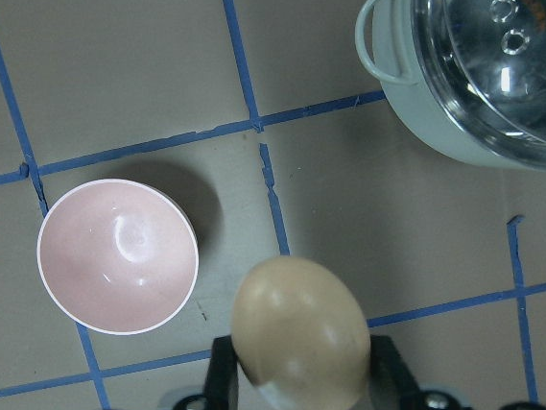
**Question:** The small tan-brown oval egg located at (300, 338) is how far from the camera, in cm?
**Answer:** Around 15 cm.

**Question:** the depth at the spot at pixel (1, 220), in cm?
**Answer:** Looks like 47 cm.

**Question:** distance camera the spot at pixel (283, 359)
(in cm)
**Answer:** Close to 14 cm.

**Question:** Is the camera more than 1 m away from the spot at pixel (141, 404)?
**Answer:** no

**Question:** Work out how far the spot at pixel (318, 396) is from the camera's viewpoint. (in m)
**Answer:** Estimated at 0.14 m.

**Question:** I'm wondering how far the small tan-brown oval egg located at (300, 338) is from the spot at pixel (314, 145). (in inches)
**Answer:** approx 13 in

